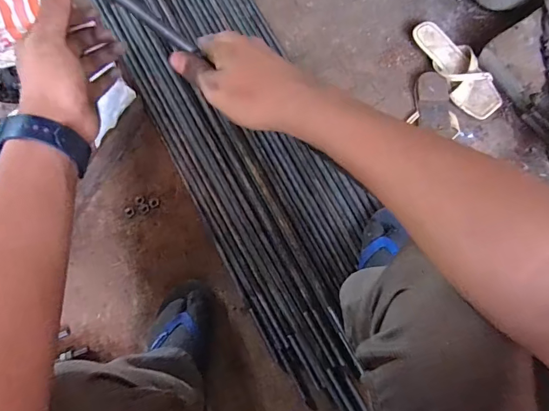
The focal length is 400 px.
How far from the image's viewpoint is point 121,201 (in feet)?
2.677

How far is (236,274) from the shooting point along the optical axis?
0.743m

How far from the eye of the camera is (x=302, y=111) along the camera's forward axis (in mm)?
278

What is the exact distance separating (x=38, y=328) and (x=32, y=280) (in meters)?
0.031

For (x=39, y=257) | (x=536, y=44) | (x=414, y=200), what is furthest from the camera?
(x=536, y=44)

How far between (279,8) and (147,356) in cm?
74.5

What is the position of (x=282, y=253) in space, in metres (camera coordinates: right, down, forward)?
(0.018, 0.085, 0.727)

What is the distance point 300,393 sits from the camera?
695 millimetres

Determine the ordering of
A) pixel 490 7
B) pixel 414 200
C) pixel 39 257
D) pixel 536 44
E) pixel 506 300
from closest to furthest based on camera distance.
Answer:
1. pixel 506 300
2. pixel 414 200
3. pixel 39 257
4. pixel 536 44
5. pixel 490 7

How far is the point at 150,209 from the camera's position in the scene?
0.811 metres

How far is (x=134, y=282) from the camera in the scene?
77.9 centimetres

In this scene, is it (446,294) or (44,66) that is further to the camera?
(44,66)

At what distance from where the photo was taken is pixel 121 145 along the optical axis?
834mm

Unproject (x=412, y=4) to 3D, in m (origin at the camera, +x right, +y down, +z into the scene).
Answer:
(0.321, -0.466, 0.869)

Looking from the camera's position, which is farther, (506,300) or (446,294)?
(446,294)

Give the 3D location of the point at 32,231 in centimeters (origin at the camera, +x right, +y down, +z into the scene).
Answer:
(-16.0, 1.7, 28.7)

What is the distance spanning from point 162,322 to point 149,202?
0.235 meters

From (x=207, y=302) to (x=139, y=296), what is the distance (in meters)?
0.129

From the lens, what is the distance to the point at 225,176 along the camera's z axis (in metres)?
0.777

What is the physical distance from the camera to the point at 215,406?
0.705 metres

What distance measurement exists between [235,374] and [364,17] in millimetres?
786

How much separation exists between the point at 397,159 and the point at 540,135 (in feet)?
2.226

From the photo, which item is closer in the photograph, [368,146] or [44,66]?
[368,146]
